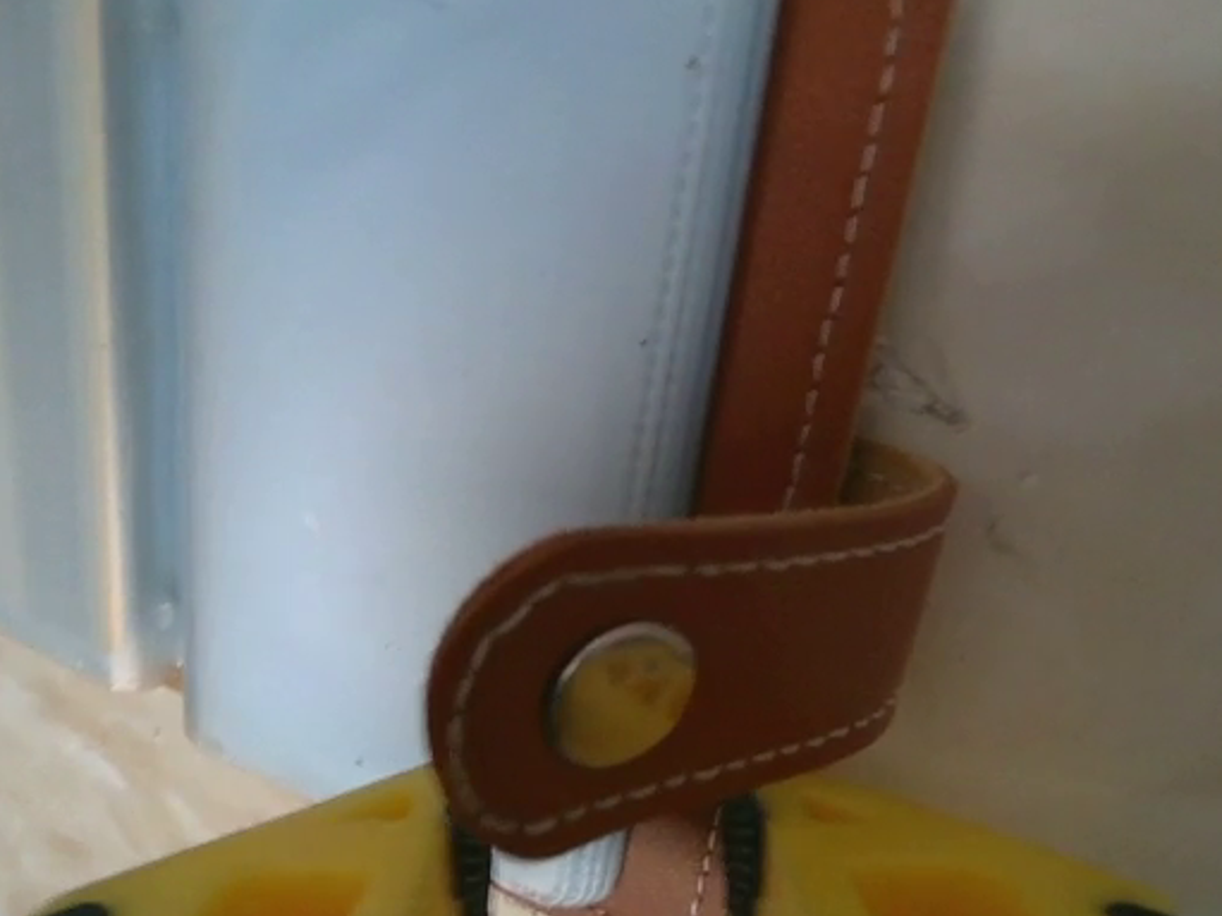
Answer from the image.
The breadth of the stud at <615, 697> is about 0.01m.
